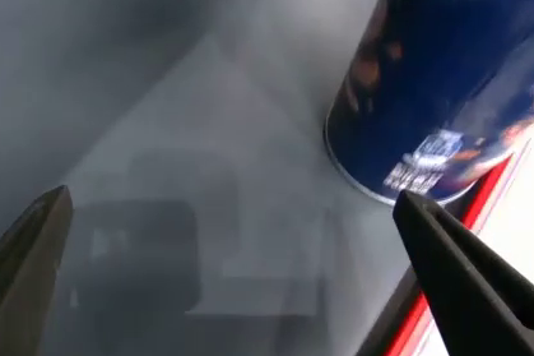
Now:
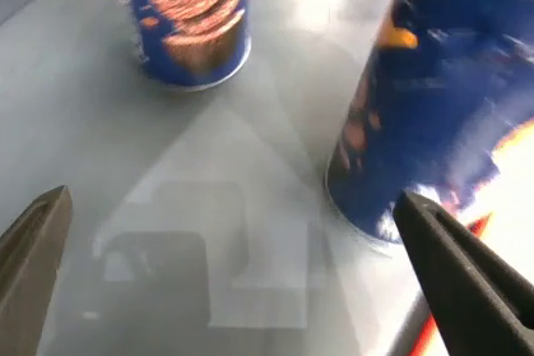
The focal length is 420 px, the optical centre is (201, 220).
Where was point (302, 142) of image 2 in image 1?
[307, 85]
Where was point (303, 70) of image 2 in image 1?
[311, 11]
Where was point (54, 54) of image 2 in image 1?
out of view
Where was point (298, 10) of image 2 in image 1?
out of view
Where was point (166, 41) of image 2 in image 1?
out of view
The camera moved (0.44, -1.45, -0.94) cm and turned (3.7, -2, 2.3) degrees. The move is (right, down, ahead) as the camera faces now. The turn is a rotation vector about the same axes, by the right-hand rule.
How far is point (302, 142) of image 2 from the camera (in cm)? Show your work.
Same point in image 1: (307, 85)
Lens distortion: small
Corrected for the turn = (307, 85) rotated by (-3.7, 2, -2.3) degrees = (316, 109)
Disparity in y = 109 - 142 = -33 px
Pixels from centre = 109 - 220 = -111 px
Depth = (focal length × move down - pixels from centre × move ahead) / disparity = (420 × (-1.45) - (-111) × (-0.94)) / (-33) = (-609 - 104.34) / (-33) = -713.34 / (-33) = 21.6 cm
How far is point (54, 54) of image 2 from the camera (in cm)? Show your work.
Same point in image 1: out of view, so can't triangulate
Estimated depth ≈ 25.6 cm
